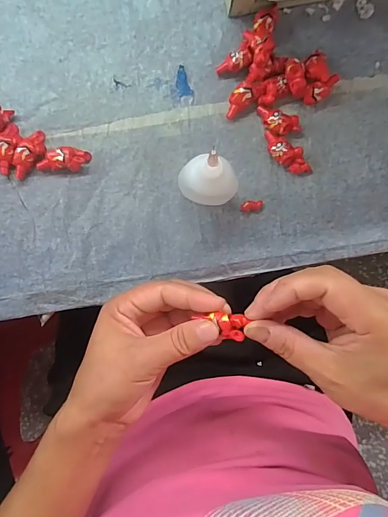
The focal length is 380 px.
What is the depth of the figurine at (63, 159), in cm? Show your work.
Endpoints: (37, 162), (90, 162)
Actual size ≈ 4.3 cm
Size in the image = 90 - 37 = 53 px
Depth = focal length * actual size / size in the image = 380 * 4.3 / 53 = 30.8 cm
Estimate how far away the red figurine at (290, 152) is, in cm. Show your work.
Endpoints: (266, 143), (312, 169)
Actual size ≈ 4.4 cm
Size in the image = sqrt((312 - 266)^2 + (169 - 143)^2) = 53 px
Depth = focal length * actual size / size in the image = 380 * 4.4 / 53 = 31.5 cm
